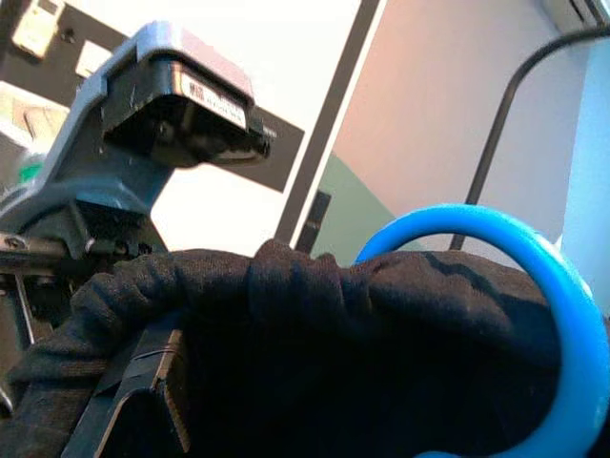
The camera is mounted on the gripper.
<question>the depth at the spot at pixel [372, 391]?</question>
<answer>approx. 8.4 centimetres</answer>
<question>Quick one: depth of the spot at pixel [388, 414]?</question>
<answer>approx. 8.5 centimetres</answer>
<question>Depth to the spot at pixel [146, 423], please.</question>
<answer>approx. 6.7 centimetres</answer>
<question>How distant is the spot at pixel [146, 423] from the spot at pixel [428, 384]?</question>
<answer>approx. 5.7 centimetres</answer>
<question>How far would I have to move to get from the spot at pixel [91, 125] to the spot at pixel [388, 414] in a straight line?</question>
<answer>approx. 13.4 centimetres</answer>
